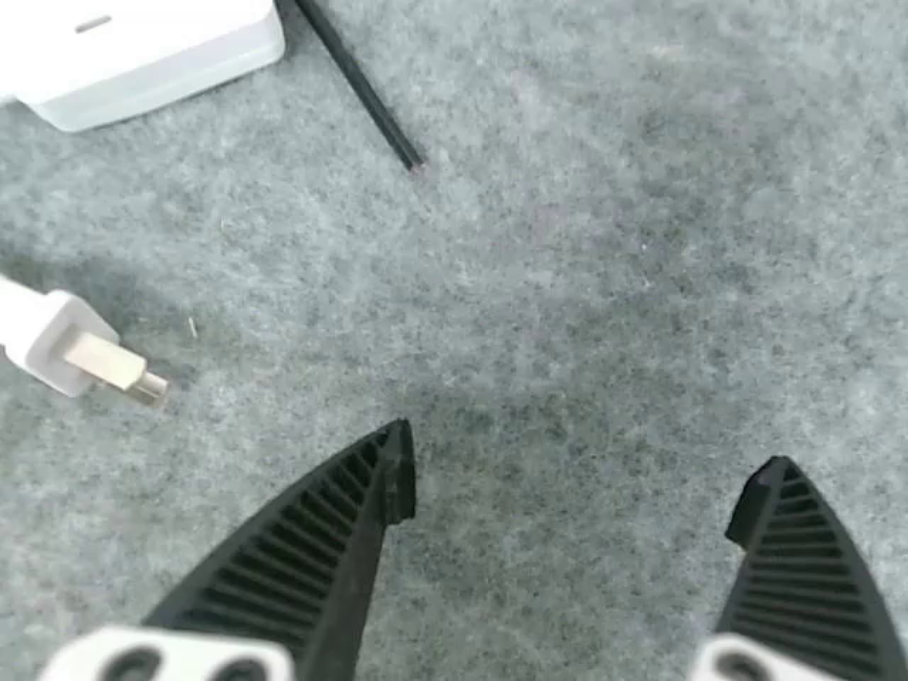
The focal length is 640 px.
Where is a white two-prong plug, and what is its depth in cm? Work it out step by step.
Pixel: (54, 336)
Edges: (51, 385), (96, 313)
Size in pixels = sqrt((96 - 51)^2 + (385 - 313)^2) = 85 px
Real size ≈ 1.5 cm
Distance from the camera = focal length * real size / size in pixels = 640 * 1.5 / 85 = 11.3 cm
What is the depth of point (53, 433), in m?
0.126
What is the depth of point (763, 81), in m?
0.154
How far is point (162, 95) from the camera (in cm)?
13.0
